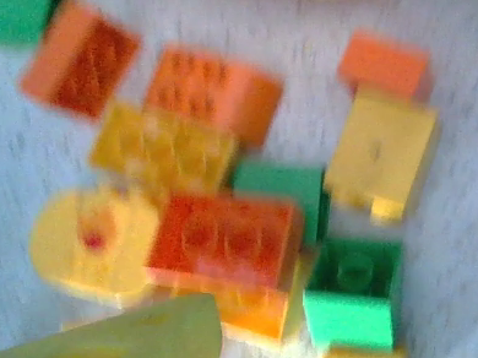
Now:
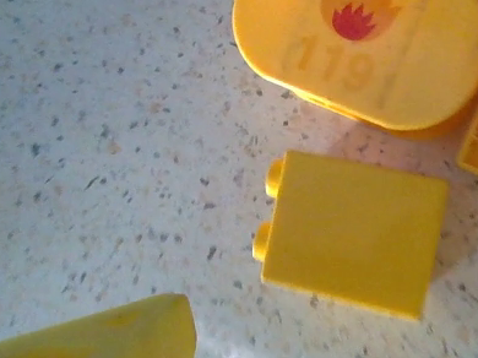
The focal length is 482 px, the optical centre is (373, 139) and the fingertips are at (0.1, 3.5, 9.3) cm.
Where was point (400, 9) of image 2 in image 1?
[119, 230]
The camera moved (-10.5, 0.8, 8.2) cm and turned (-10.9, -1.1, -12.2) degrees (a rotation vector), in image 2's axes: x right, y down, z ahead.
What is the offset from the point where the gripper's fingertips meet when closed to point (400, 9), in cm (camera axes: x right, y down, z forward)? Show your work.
Match in image 1: (119, 230)
Lens distortion: small
Without the rotation = (119, 230) rotated by (10.9, 1.1, 12.2) degrees = (129, 84)
Shift in x = 129 − 400 = -271 px
Pixels from centre = 129 − 373 = -244 px
Depth = (focal length × move right − pixels from centre × move ahead) ÷ shift = (482 × (-10.5) − (-244) × 8.2) ÷ (-271) = (-5061 − (-2000.8)) ÷ (-271) = -3060.2 ÷ (-271) = 11.3 cm
Right of the camera = (x − centre x) × depth ÷ focal length = (400 − 373) × 11.3 ÷ 482 = 0.6 cm
Down from the camera = (y − centre y) × depth ÷ focal length = (9 − 139) × 11.3 ÷ 482 = -3.0 cm
Offset = (right, down, depth) − fingertips = (0.6, -3.0, 11.3) − (0.1, 3.5, 9.3) = (0.5, -6.5, 2.0) cm
Between the fingers? no
